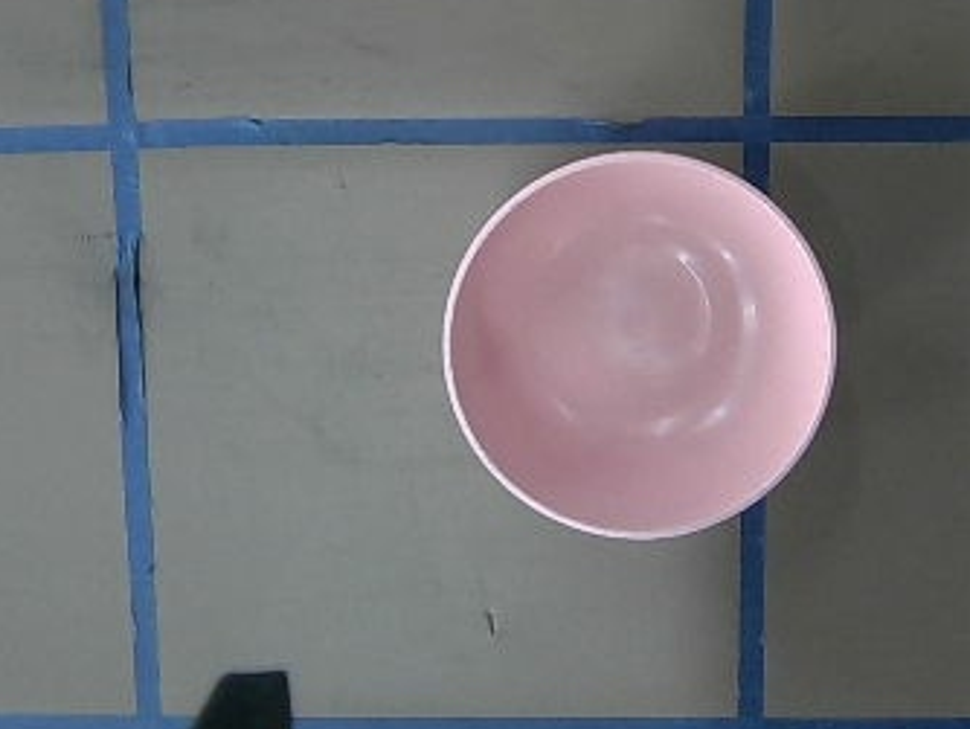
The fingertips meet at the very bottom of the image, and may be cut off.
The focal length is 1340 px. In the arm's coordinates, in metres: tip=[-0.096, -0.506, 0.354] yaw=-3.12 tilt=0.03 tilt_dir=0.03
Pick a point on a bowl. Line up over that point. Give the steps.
Bowl: at (643, 341)
Spot straight below the gripper: (650, 272)
Error right in the image ≈ -0.004 m
Error up in the image ≈ -0.027 m
Image right, in the arm's axes = (cos(yaw), sin(yaw)) = (cos(-3.12), sin(-3.12)) = (-1.000, -0.022)
Image up, in the arm's axes = (-sin(yaw), cos(yaw)) = (0.022, -1.000)
Move = error right × image right + error up × image up = -0.004 × (-1.000, -0.022) + (-0.027) × (0.022, -1.000) = (0.003, 0.027) m
New position = tip + move = (-0.096, -0.506) + (0.003, 0.027) = (-0.093, -0.479) m
Length of the move = √(0.003² + 0.027²) = 0.027 m
Lined up to begin with (within 0.02 m)? 0.027 ≥ 0.02, so no
